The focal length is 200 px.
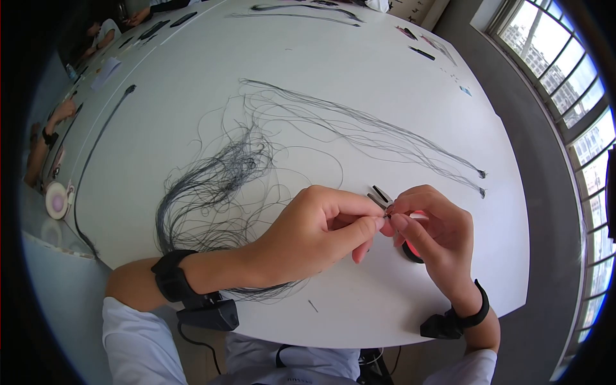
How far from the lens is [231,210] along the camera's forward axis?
21.8 cm

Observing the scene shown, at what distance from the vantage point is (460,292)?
137mm

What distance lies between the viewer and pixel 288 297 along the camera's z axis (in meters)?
0.198

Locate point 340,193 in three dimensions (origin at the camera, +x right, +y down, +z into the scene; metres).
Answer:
(0.014, 0.000, 0.145)

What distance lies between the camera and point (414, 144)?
0.297 metres

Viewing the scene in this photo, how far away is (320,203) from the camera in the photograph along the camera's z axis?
0.443ft

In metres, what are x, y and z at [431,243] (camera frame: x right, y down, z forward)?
(0.090, 0.040, 0.139)

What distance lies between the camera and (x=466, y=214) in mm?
138

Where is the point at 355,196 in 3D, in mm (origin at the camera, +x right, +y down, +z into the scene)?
(26, 1, 148)

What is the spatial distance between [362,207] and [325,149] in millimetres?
140

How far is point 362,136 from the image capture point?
11.14 inches

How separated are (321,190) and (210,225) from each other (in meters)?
0.156

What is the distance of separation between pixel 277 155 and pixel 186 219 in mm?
148

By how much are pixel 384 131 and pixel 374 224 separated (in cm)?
20.1

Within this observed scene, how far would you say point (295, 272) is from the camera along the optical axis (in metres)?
0.125

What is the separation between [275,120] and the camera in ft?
0.880
